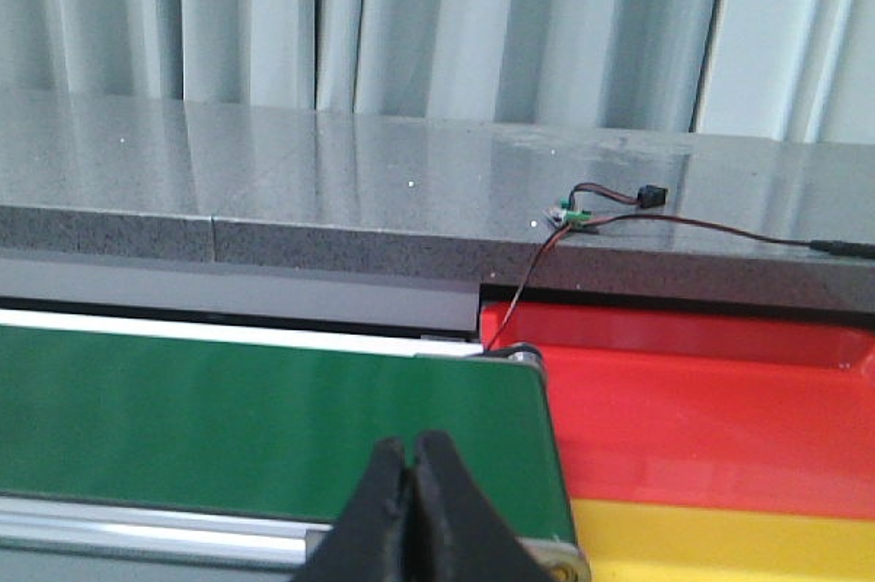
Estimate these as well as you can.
gripper move toward the yellow tray @ (735, 581):
0.164 m to the right; 0.194 m down; 0.197 m forward
